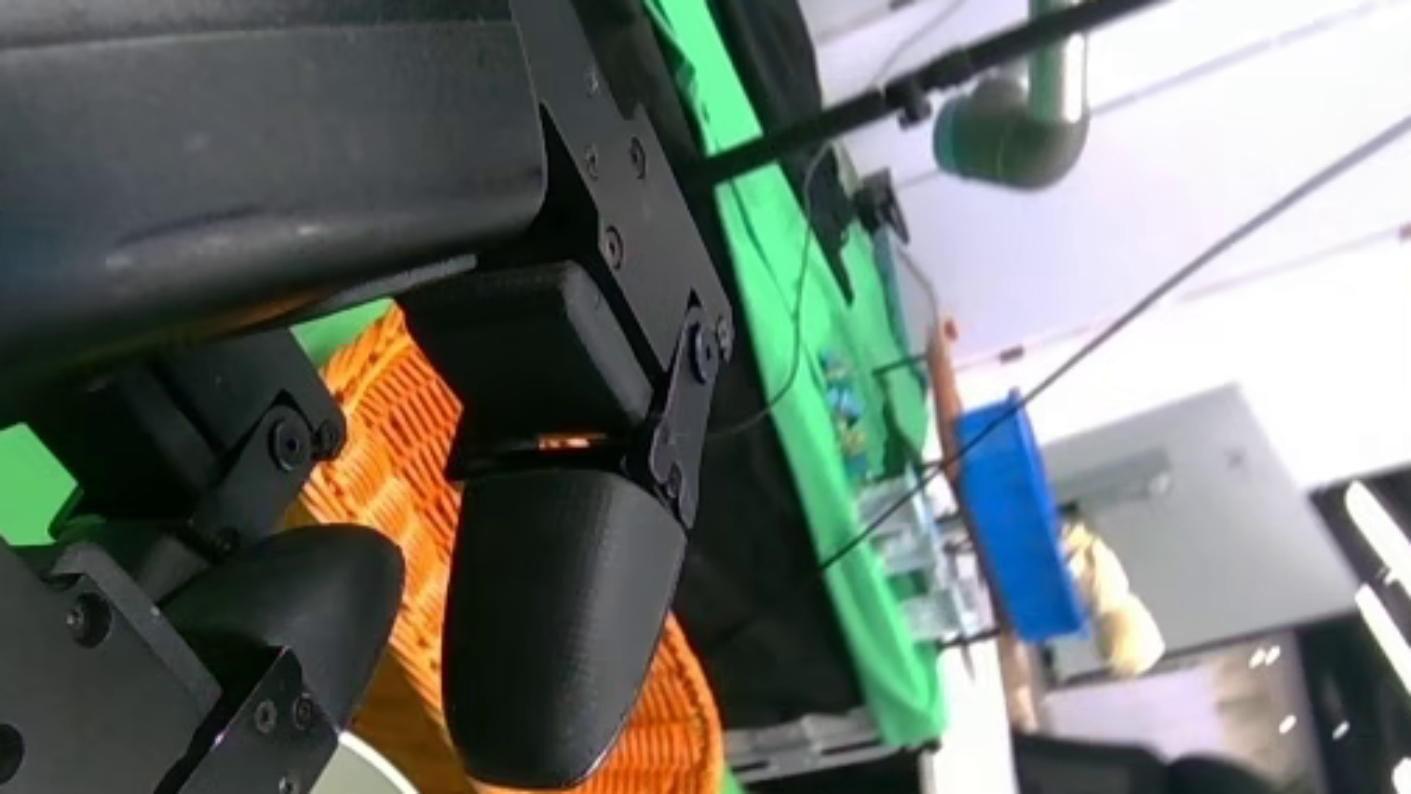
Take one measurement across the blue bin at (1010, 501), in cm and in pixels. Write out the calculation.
Physical size ≈ 8.4 cm
Edge pixels: (972, 533), (1053, 511)
Size in pixels = sqrt((1053 - 972)^2 + (533 - 511)^2) = 84 px
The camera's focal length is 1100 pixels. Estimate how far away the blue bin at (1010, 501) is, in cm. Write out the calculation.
Distance = focal length * physical size / size in pixels = 1100 * 8.4 / 84 = 110.0 cm
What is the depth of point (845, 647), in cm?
114.6
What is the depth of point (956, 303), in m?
2.14
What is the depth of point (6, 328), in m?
0.06
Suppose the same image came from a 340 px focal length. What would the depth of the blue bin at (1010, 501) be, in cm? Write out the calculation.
Distance = focal length * physical size / size in pixels = 340 * 8.4 / 84 = 34.0 cm
